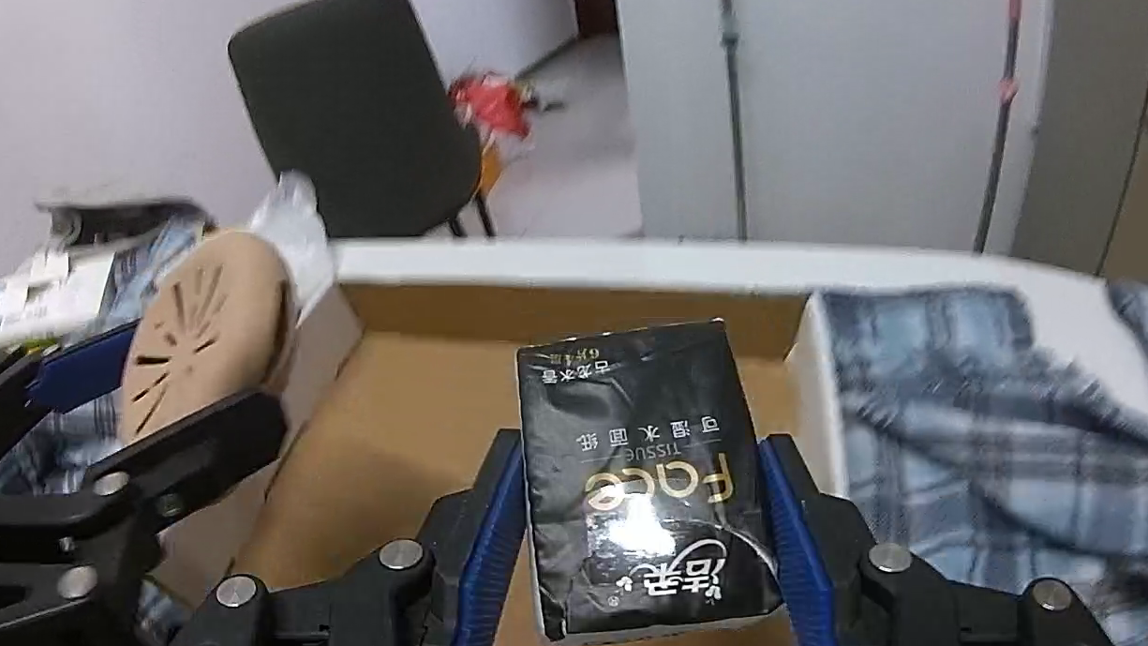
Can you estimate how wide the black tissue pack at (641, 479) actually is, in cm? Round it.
4 centimeters
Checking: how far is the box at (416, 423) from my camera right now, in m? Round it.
0.25 meters
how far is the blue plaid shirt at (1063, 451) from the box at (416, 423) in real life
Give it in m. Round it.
0.28 meters
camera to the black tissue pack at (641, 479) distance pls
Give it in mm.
106 millimeters
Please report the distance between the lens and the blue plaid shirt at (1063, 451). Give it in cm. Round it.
17 centimeters
